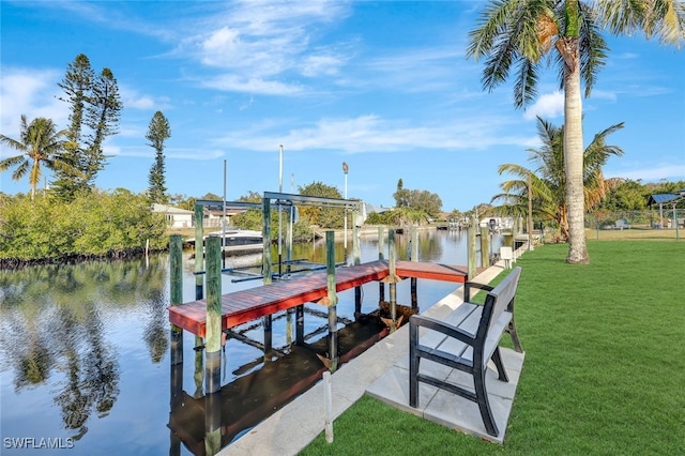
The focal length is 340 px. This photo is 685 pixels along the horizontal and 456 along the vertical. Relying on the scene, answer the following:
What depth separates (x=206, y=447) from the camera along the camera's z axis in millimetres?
4477

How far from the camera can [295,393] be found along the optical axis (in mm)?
5914

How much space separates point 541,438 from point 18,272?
2635 cm

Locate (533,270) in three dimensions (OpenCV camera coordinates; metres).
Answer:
(6.28, 1.39, 11.16)

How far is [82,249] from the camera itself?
81.8 ft

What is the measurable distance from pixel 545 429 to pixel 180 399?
5.55 meters

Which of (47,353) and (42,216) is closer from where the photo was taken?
(47,353)

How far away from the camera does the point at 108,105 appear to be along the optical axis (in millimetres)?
37062

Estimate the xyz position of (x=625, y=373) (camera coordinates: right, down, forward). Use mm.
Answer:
(3117, 1597, 3736)

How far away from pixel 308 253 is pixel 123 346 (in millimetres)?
21990

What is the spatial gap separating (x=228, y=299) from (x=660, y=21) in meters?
14.1

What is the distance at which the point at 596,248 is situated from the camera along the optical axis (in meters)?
16.3

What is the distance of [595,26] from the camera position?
11.9 m

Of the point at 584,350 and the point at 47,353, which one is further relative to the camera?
the point at 47,353

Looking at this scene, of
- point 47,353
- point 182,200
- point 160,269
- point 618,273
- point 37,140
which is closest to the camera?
point 47,353

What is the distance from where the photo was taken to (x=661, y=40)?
10.0m

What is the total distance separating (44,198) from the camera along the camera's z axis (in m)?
25.7

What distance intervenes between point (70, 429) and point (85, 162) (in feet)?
132

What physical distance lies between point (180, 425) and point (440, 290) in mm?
10498

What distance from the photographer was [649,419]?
2904mm

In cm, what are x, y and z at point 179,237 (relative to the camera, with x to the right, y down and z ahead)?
(-345, 19, 717)

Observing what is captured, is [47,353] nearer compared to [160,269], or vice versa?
[47,353]

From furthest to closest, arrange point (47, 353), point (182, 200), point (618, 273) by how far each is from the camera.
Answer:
point (182, 200) → point (618, 273) → point (47, 353)
